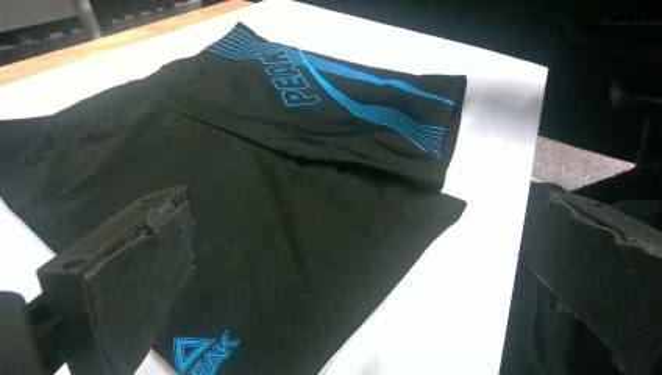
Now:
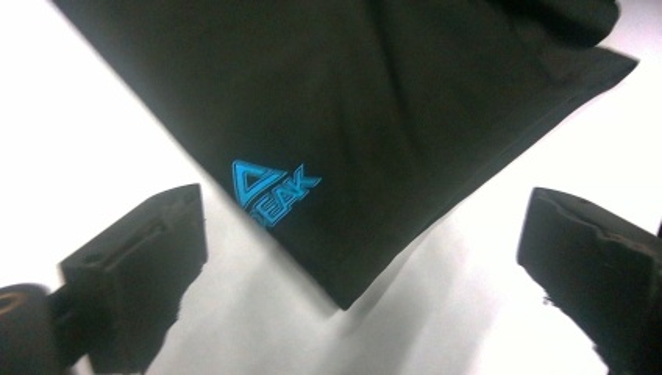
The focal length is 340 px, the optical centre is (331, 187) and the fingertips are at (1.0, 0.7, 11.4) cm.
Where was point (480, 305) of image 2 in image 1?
out of view
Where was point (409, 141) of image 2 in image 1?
[307, 295]
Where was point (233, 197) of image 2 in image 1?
[174, 367]
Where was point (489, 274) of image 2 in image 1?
out of view
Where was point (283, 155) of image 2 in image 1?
[212, 326]
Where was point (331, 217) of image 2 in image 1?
[250, 370]
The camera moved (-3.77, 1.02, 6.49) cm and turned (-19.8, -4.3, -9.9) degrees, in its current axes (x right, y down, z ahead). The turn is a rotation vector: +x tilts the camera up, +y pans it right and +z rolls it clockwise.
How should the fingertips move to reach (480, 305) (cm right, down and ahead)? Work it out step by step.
In image 1: out of view, so can't triangulate
Depth ≈ 12.8 cm
Right of the camera = (x − centre x) × depth ÷ focal length = (480 − 331) × 12.8 ÷ 340 = 5.6 cm
Down from the camera = (y − centre y) × depth ÷ focal length = (305 − 187) × 12.8 ÷ 340 = 4.4 cm
From the fingertips = (right, down, depth) − fingertips = (5.6, 4.4, 12.8) − (1.0, 0.7, 11.4) = (4.6, 3.7, 1.4) cm
Between the fingers? no
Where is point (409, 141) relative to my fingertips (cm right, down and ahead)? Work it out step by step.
In image 1: (307, 295)
Lens distortion: small
Corrected for the turn = (307, 295) rotated by (19.8, 4.3, 9.9) degrees = (326, 171)
Parallax in x = 326 − 409 = -83 px
Pixels from centre = 326 − 331 = -5 px
Depth = (focal length × move right − pixels from centre × move ahead) ÷ parallax = (340 × (-3.77) − (-5) × 6.49) ÷ (-83) = (-1281.8 − (-32.45)) ÷ (-83) = -1249.35 ÷ (-83) = 15.1 cm
Right of the camera = (x − centre x) × depth ÷ focal length = (409 − 331) × 15.1 ÷ 340 = 3.5 cm
Down from the camera = (y − centre y) × depth ÷ focal length = (141 − 187) × 15.1 ÷ 340 = -2.0 cm
From the fingertips = (right, down, depth) − fingertips = (3.5, -2.0, 15.1) − (1.0, 0.7, 11.4) = (2.5, -2.7, 3.7) cm
Between the fingers? no
